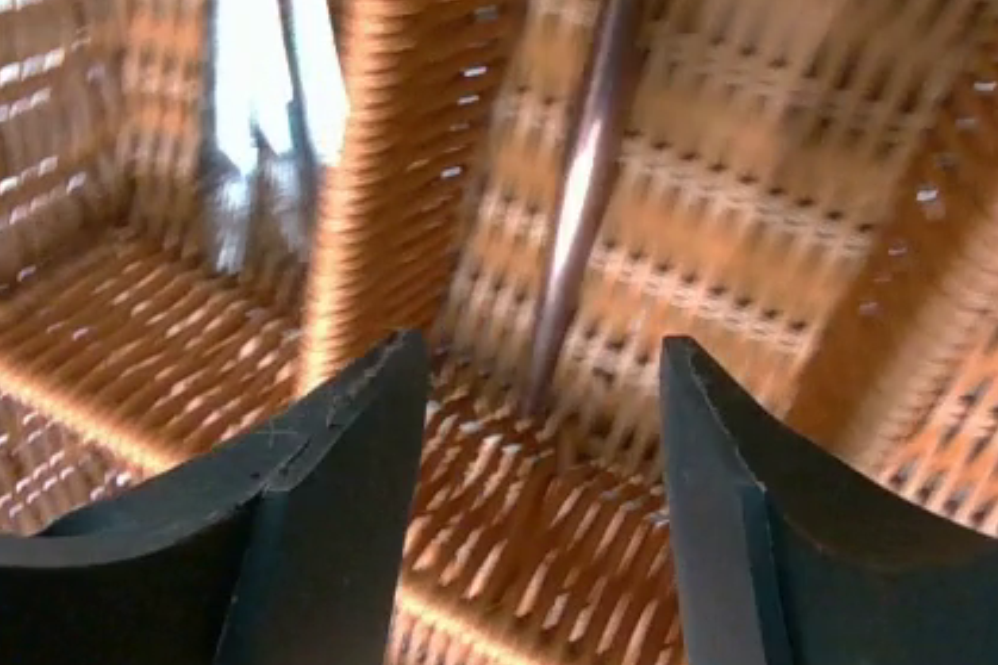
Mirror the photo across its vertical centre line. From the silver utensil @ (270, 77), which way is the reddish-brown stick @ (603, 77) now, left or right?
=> left
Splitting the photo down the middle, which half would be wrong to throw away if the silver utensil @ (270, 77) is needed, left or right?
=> left
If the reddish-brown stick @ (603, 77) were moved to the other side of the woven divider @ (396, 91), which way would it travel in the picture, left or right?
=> left
